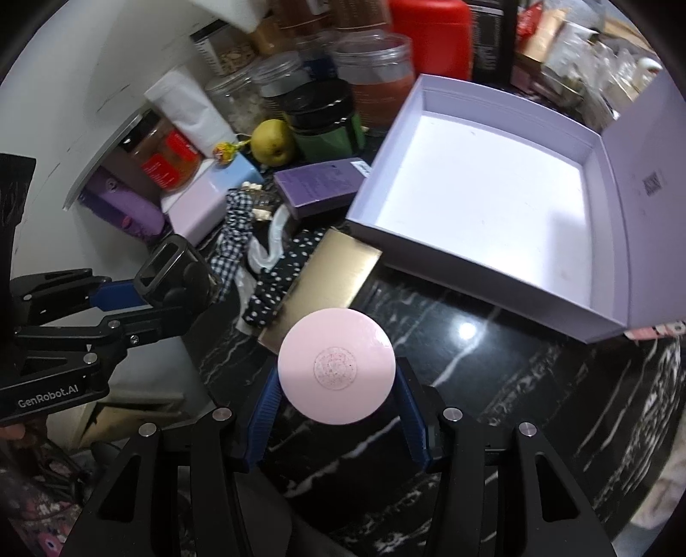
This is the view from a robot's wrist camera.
**Give the depth of point (437,260) relative to the camera. Roughly is fine. Answer in a sentence.**
It's roughly 162 mm from the lens.

**From this vantage point, how far off is point (446,390)? Roughly is fine. Tell me briefly.**
Estimated at 173 mm.

**I'd like the distance from the camera to point (426,510). Roughly is fine. Answer in a sentence.**
I'd say 144 mm.

**am i right that point (445,451) is further from camera than point (254,152)**
No

**is point (475,309) closer than 100 mm to the camera**
No

